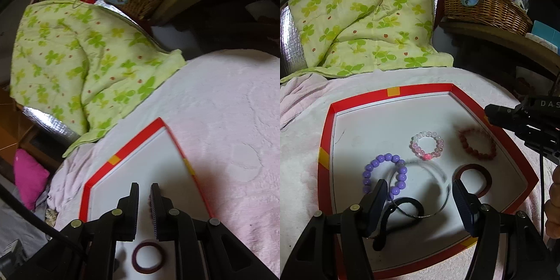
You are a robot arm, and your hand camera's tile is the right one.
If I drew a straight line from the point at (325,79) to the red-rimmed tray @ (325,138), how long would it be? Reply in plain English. The vector from the point at (325,79) to the red-rimmed tray @ (325,138) has a length of 37.9 centimeters.
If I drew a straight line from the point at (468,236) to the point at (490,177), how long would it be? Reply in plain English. The vector from the point at (468,236) to the point at (490,177) has a length of 8.1 centimeters.
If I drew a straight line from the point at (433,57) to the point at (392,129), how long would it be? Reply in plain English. The vector from the point at (433,57) to the point at (392,129) has a length of 44.9 centimeters.
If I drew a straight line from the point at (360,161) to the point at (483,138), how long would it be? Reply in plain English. The vector from the point at (360,161) to the point at (483,138) has a length of 19.1 centimeters.
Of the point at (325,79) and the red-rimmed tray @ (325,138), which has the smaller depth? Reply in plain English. Comparing how far the point at (325,79) and the red-rimmed tray @ (325,138) are from the camera, the nearer is the red-rimmed tray @ (325,138).
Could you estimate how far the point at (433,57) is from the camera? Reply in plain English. The camera sees the point at (433,57) at a depth of 47.8 centimeters.
